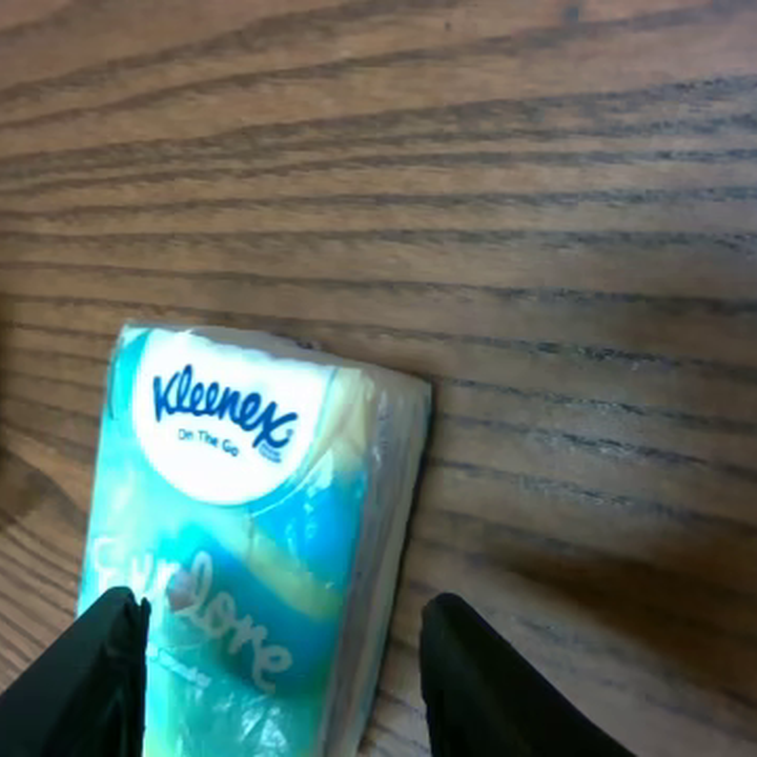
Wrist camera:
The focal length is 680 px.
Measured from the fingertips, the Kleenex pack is 19 mm away.
